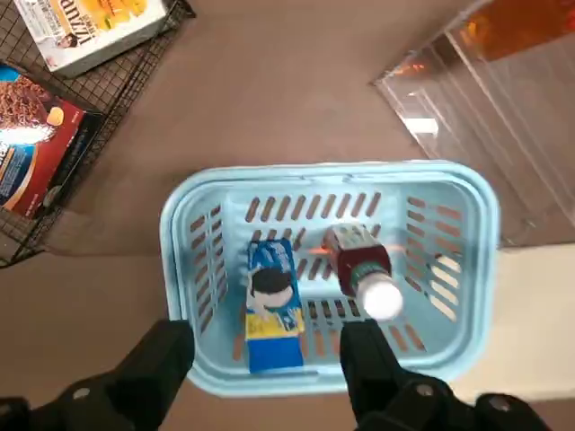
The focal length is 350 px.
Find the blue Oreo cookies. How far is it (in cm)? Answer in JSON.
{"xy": [272, 291], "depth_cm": 39.6}
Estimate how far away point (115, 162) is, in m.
0.481
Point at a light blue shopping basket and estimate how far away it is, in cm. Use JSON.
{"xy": [213, 351], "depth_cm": 38.2}
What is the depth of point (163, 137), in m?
0.478
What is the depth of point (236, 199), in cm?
49.4
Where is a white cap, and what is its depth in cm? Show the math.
Pixel: (378, 296)
Endpoints: (365, 278), (392, 319)
Size in the image = √((392 − 365)² + (319 − 278)²) = 49 px
Real size ≈ 4.3 cm
Depth = focal length × real size / size in the image = 350 × 4.3 / 49 = 30.7 cm
